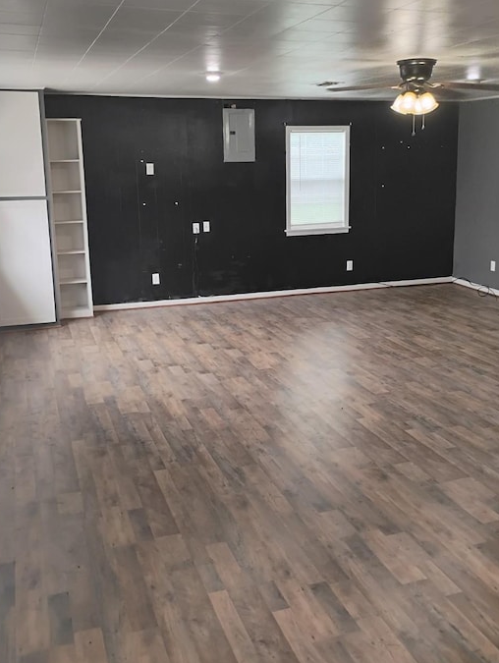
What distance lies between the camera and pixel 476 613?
262 centimetres

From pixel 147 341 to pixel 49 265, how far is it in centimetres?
139

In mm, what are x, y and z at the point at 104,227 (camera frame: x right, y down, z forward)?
(-1617, -1165, 7597)

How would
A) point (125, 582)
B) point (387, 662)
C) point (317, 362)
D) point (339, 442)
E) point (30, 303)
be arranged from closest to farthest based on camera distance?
1. point (387, 662)
2. point (125, 582)
3. point (339, 442)
4. point (317, 362)
5. point (30, 303)

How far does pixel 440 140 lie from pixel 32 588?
24.6 ft

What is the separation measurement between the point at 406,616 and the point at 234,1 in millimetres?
2660

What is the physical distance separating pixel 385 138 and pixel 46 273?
14.5 ft

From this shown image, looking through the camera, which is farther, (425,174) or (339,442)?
(425,174)

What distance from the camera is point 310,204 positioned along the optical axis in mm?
8330

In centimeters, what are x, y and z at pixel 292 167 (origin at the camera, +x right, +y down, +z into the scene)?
(52, -199, 814)

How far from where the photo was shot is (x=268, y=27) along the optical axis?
3.53 metres

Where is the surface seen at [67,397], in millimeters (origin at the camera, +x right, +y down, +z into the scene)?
(-1330, 478, 5036)

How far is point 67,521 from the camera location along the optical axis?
3.34m

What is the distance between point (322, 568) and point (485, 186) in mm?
6535

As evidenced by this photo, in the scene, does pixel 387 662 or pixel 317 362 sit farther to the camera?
pixel 317 362

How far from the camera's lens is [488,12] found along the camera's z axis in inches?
129

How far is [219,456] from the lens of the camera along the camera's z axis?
13.2 feet

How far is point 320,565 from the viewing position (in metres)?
2.94

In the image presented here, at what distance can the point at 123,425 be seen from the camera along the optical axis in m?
4.49

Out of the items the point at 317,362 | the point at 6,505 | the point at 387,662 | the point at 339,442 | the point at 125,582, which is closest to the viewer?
the point at 387,662

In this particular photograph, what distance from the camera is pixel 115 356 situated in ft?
19.8

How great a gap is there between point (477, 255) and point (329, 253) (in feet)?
6.18

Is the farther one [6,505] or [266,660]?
[6,505]
